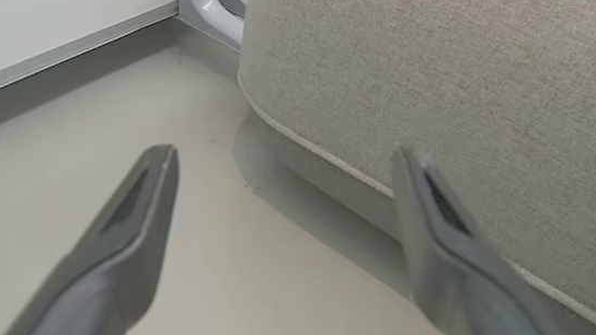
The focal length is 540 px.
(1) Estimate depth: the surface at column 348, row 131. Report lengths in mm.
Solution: That's 423 millimeters.
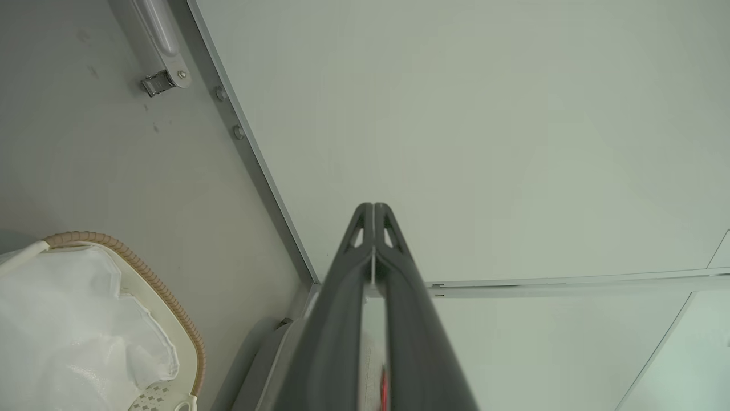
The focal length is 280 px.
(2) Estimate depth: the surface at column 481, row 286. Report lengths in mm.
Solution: That's 848 millimeters.
